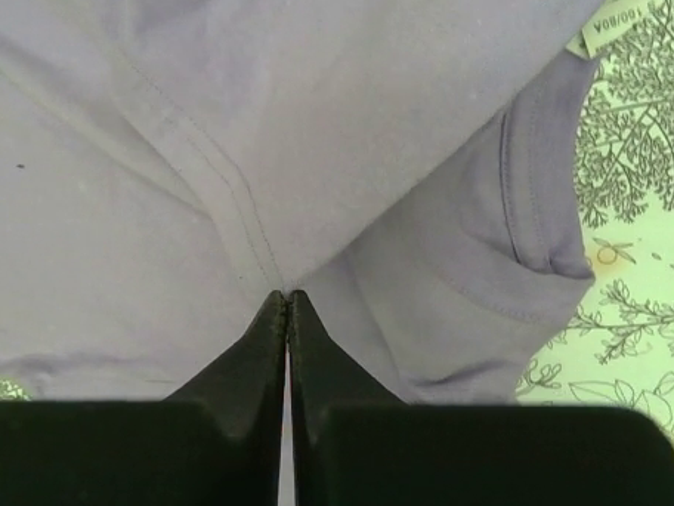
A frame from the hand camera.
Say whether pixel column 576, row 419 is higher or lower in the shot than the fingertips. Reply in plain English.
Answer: In the shot, pixel column 576, row 419 appears lower than the fingertips.
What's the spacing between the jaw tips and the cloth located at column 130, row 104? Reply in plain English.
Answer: The distance from the fingertips to the cloth is 13.2 cm.
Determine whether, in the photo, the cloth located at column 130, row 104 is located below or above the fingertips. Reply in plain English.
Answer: In the photo, the cloth located at column 130, row 104 is above the fingertips.
